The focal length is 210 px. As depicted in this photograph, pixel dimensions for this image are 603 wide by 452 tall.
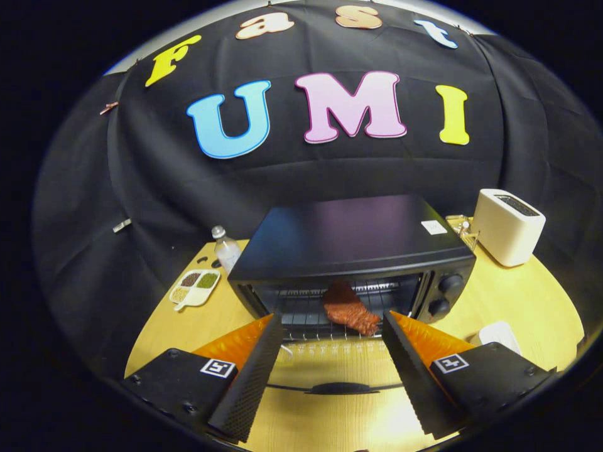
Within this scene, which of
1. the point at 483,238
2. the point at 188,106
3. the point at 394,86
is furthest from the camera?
the point at 188,106

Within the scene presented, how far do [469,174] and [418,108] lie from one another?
383mm

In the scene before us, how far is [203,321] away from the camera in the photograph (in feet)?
1.344

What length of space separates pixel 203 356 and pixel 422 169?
0.808 m

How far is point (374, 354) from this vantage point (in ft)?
0.823

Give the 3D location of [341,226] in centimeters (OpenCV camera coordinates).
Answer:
(5.9, 0.1, 30.4)

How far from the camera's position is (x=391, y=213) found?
31.2 centimetres

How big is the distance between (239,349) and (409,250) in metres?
0.218

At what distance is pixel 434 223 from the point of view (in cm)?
26.1

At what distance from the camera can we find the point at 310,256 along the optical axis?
255 mm

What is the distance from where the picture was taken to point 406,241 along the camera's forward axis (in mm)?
241

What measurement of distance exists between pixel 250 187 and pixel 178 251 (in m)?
0.522

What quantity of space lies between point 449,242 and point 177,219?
94.7 cm

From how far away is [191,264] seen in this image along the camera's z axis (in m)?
0.667

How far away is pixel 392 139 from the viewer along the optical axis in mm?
594

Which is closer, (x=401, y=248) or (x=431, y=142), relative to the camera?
(x=401, y=248)

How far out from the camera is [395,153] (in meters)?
0.620

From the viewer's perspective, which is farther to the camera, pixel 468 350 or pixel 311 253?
pixel 311 253

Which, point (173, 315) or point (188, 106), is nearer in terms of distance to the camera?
point (173, 315)

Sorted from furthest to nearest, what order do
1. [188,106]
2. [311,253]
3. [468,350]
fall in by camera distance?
[188,106], [311,253], [468,350]

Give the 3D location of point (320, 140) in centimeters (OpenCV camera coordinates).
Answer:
(5.5, -32.5, 62.8)

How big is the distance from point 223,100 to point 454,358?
0.845m

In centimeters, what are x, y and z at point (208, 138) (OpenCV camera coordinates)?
(-34.8, -36.5, 63.4)
